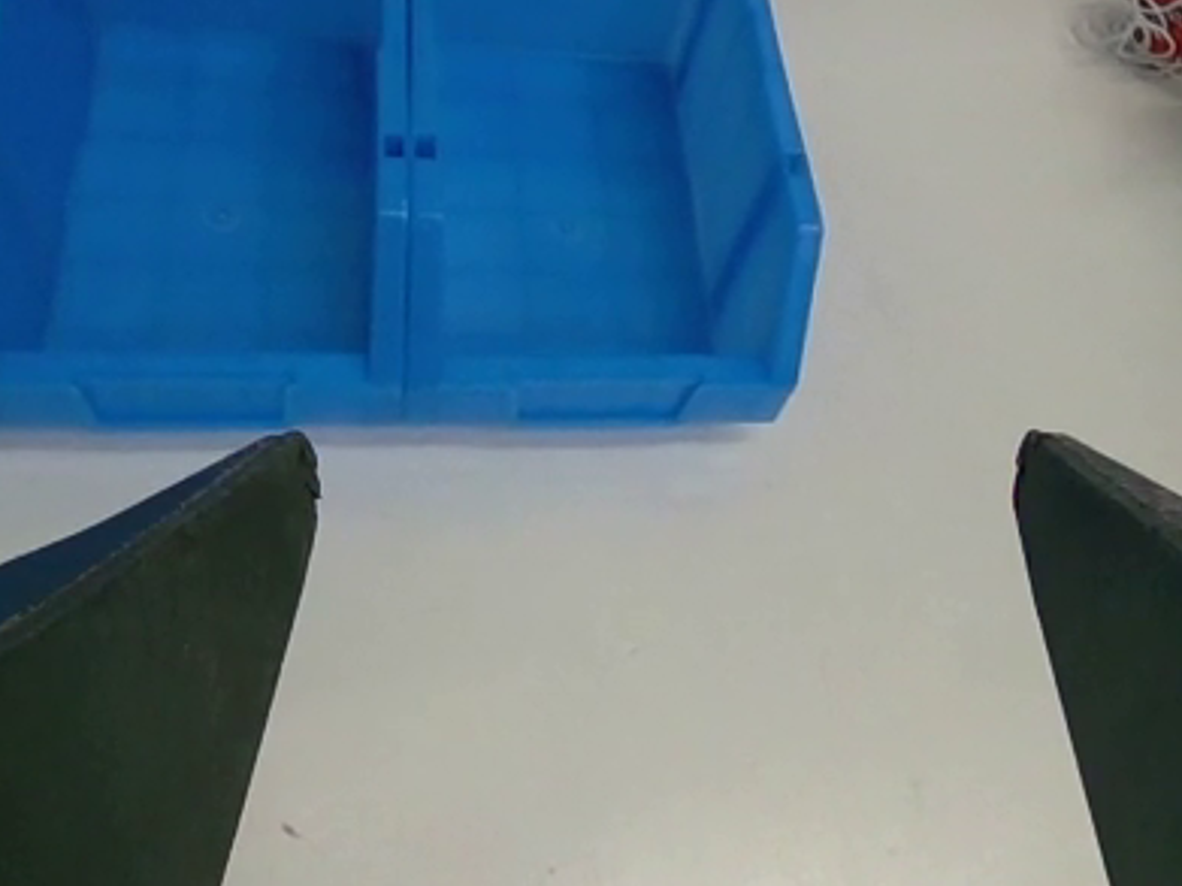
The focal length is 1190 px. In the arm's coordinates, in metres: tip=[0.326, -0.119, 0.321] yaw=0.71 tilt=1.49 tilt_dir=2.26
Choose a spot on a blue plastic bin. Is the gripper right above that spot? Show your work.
Blue plastic bin: at (618, 228)
Spot straight below the gripper: (475, 880)
Gap right in the picture ≈ 0.040 m
Gap up in the picture ≈ 0.282 m
Picture right, in the arm's axes = (cos(yaw), sin(yaw)) = (cos(0.71), sin(0.71)) = (0.758, 0.652)
Picture up, in the arm's axes = (-sin(yaw), cos(yaw)) = (-0.652, 0.758)
Move = gap right · picture right + gap up · picture up = 0.040 · (0.758, 0.652) + 0.282 · (-0.652, 0.758) = (-0.154, 0.240) m
Target = tip + move = (0.326, -0.119) + (-0.154, 0.240) = (0.172, 0.121) m
Distance to move = √((-0.154)² + 0.240²) = 0.285 m
Lined up (within 0.02 m)? 0.285 ≥ 0.02, so no
